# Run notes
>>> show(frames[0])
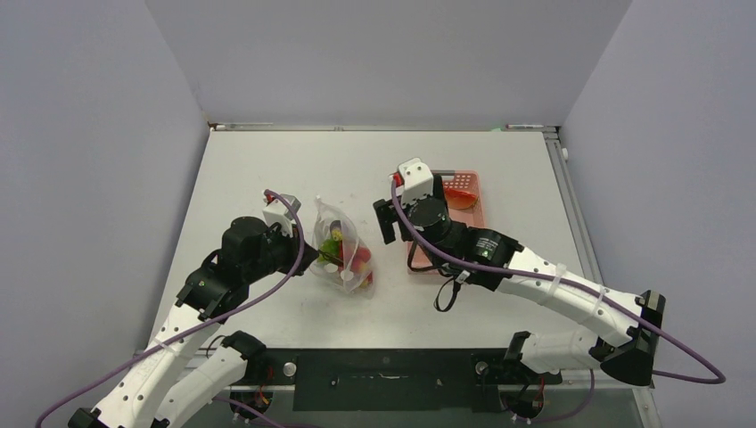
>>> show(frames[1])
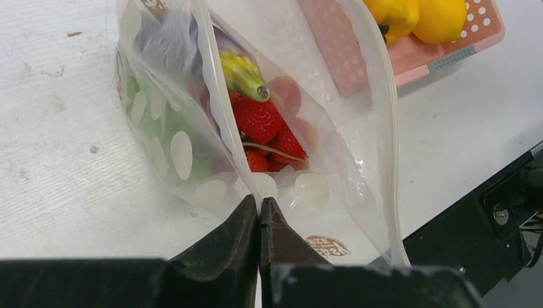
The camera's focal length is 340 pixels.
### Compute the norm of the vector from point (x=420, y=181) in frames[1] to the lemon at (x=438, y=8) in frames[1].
21.1 cm

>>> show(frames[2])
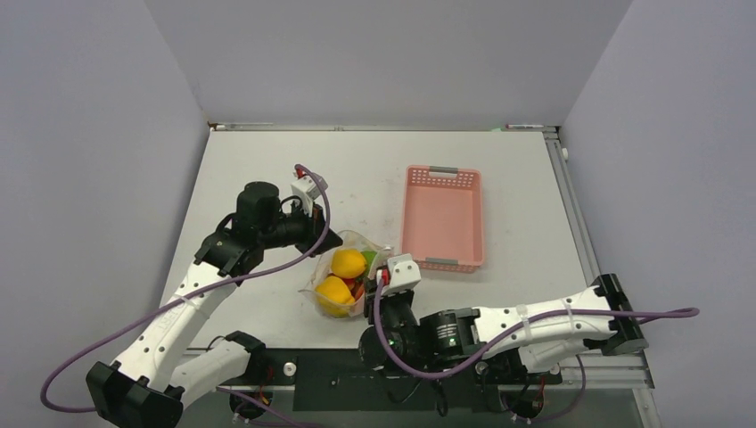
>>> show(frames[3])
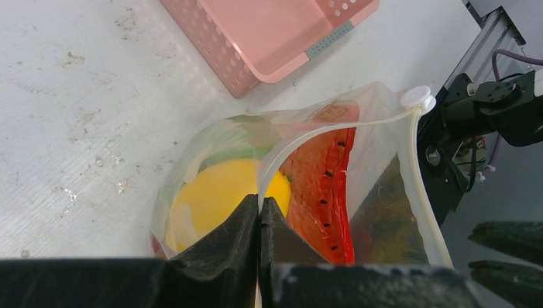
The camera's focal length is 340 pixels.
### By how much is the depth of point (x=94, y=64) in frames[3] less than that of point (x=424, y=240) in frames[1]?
7.7 cm

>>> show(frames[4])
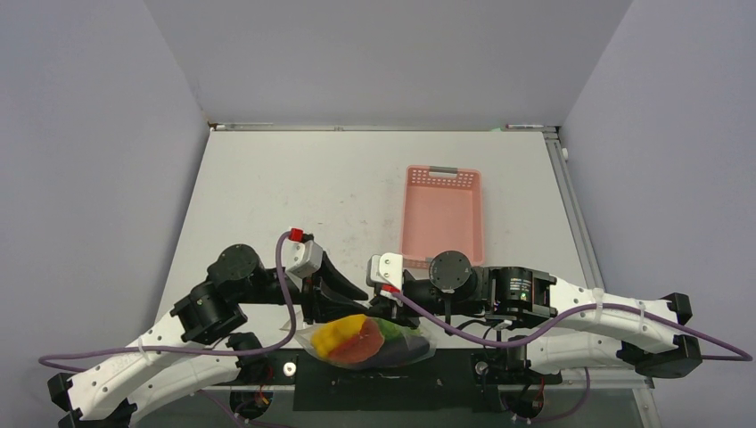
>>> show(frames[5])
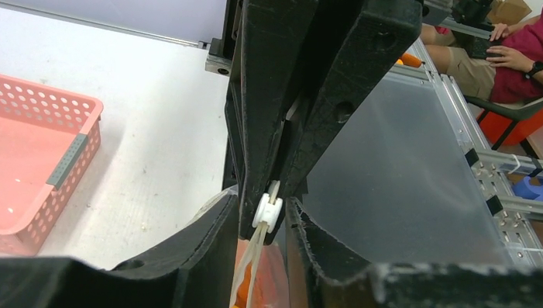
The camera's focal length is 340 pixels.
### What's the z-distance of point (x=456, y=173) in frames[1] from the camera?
45.5 cm

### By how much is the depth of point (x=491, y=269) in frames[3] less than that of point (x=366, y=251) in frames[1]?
22.7 cm

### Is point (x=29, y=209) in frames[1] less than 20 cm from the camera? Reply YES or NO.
NO

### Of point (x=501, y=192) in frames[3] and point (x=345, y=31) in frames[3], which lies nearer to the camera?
point (x=345, y=31) in frames[3]

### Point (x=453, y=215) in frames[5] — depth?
60.3 cm

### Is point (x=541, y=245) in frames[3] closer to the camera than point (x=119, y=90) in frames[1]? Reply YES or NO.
YES

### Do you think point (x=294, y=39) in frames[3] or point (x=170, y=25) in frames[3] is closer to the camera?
point (x=170, y=25) in frames[3]

